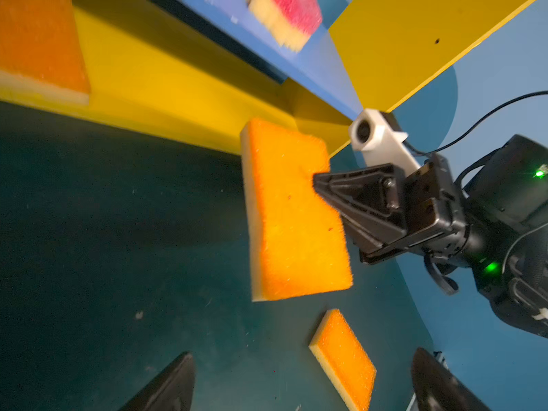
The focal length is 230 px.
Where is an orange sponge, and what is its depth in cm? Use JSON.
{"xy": [299, 256], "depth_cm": 15.1}
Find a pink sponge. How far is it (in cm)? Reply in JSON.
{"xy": [290, 17], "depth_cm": 21.0}
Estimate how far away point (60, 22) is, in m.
0.187
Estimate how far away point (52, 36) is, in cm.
17.8
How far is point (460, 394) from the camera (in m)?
0.069
